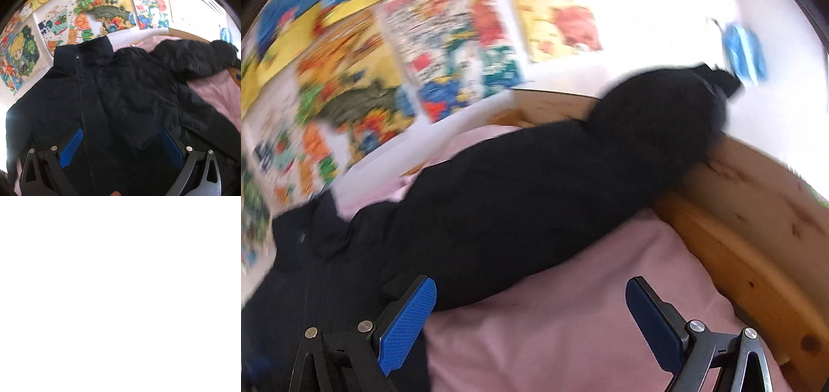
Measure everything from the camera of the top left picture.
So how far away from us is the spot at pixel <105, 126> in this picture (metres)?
0.184 metres

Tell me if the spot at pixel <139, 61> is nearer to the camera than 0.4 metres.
yes

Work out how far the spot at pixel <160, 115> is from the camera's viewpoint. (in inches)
6.5 inches

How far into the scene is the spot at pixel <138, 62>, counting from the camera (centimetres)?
27.4 centimetres

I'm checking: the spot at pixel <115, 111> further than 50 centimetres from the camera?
no

